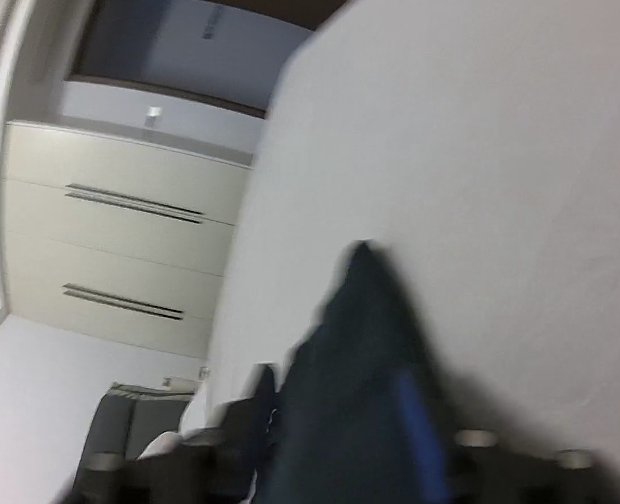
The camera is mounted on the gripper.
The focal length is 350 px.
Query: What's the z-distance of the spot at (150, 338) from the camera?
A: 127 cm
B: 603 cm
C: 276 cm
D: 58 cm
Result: C: 276 cm
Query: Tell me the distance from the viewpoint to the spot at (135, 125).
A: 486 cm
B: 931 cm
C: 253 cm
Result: C: 253 cm
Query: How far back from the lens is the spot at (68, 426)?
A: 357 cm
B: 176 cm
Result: B: 176 cm
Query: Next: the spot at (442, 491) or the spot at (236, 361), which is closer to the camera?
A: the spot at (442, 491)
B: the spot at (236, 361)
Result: A: the spot at (442, 491)
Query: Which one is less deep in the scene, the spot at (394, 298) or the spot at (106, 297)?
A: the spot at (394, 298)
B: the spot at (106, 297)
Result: A: the spot at (394, 298)
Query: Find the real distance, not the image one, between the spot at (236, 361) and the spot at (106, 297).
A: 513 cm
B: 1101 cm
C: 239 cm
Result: C: 239 cm
